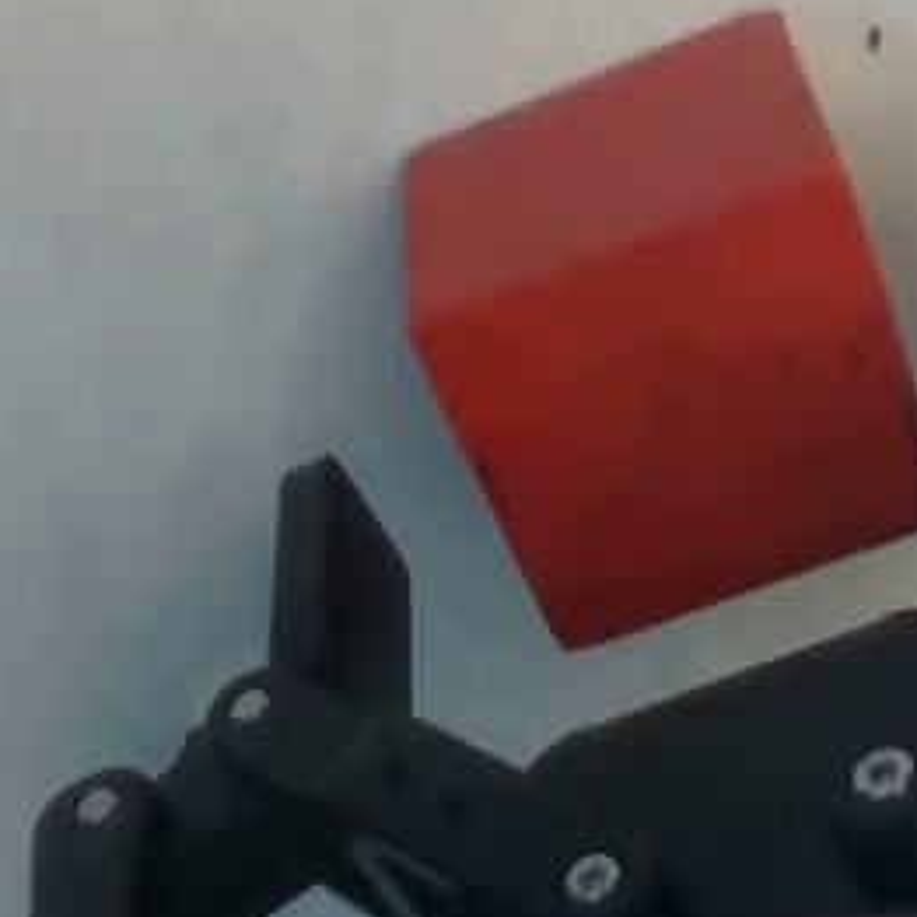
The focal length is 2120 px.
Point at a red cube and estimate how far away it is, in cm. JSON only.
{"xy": [652, 323], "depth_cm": 23.2}
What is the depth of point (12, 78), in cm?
26.5
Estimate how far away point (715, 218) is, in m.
0.226
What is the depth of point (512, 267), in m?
0.234
